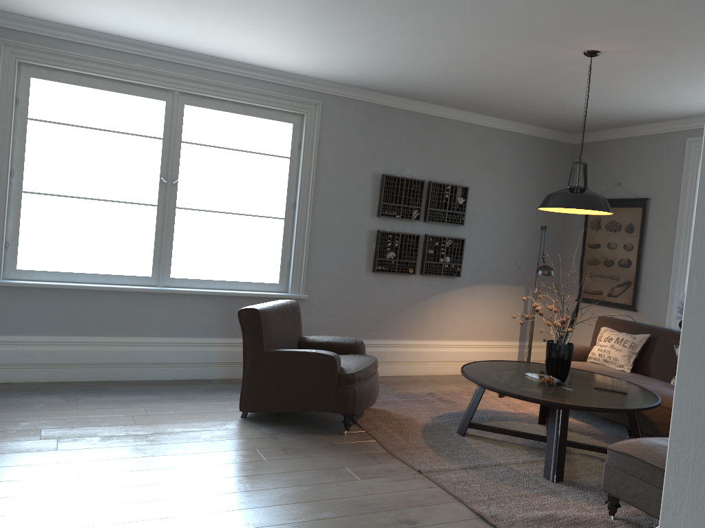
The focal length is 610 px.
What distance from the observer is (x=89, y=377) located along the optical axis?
4894 mm

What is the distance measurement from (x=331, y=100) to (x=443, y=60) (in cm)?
139

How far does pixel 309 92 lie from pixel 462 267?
2400 millimetres

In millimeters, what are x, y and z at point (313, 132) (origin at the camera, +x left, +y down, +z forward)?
(356, -1171, 5591)

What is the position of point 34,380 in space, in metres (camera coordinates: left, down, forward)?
(2.46, 0.93, 4.72)

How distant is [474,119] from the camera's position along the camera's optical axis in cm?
634

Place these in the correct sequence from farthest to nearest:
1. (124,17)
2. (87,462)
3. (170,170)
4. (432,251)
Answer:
(432,251) → (170,170) → (124,17) → (87,462)

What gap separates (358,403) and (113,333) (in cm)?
219

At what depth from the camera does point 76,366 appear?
15.9 feet

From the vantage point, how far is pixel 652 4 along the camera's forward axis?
3269 mm

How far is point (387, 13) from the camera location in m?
3.75

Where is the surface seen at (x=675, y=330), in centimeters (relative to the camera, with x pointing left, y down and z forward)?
(-271, 59, 512)

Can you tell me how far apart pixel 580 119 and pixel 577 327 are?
7.42ft

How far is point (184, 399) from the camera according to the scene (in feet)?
15.2

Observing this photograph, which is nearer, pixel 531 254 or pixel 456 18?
pixel 456 18

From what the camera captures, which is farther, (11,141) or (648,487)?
(11,141)

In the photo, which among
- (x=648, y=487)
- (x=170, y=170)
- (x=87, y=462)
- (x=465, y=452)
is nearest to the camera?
(x=648, y=487)

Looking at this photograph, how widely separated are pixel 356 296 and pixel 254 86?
7.10 feet

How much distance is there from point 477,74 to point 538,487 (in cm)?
312

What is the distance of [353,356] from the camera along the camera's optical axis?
15.2 feet

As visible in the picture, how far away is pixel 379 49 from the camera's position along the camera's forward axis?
14.7 ft

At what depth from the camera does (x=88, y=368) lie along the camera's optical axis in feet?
16.1

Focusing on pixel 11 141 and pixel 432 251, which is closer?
pixel 11 141
